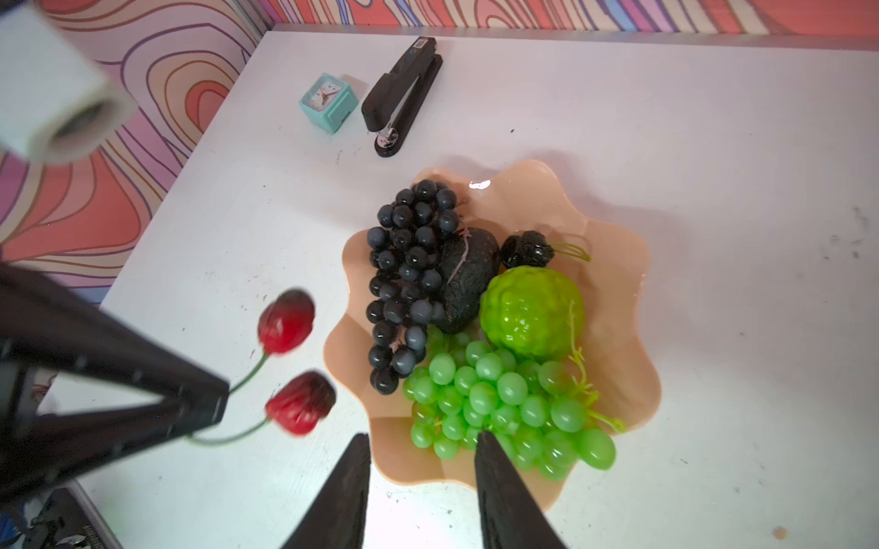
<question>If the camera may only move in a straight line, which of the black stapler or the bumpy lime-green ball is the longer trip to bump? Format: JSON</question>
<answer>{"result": "the black stapler"}</answer>
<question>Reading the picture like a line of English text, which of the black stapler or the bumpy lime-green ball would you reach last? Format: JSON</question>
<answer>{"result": "the bumpy lime-green ball"}</answer>
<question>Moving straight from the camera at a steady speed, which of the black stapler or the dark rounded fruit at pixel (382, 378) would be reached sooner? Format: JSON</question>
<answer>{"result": "the dark rounded fruit"}</answer>
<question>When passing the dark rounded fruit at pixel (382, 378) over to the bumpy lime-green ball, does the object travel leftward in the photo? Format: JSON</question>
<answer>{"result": "no"}</answer>
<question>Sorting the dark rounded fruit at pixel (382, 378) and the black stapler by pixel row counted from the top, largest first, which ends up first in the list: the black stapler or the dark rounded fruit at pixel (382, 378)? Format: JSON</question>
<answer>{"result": "the dark rounded fruit"}</answer>
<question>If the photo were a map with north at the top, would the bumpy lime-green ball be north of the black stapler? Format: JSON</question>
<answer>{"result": "no"}</answer>
